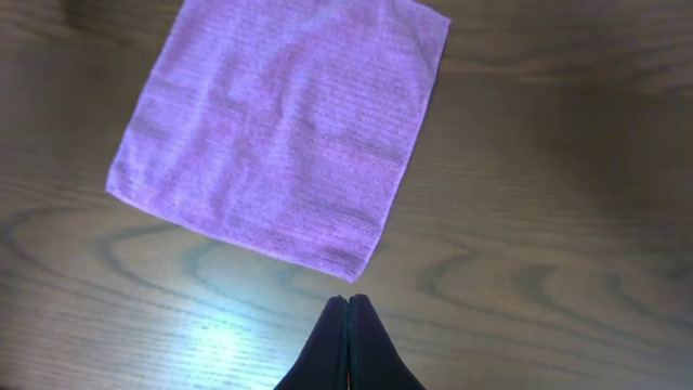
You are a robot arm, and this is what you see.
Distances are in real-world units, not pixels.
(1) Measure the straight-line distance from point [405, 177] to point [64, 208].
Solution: Looks like 357 mm.
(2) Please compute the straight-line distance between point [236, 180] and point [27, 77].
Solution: Somewhere around 270 mm.
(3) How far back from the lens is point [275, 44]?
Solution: About 370 mm.
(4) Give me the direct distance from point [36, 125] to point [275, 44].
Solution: ~276 mm
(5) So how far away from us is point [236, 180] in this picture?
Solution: Its depth is about 355 mm.
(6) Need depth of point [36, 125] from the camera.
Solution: It's about 379 mm away.
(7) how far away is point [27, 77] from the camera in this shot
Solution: I'd estimate 386 mm.
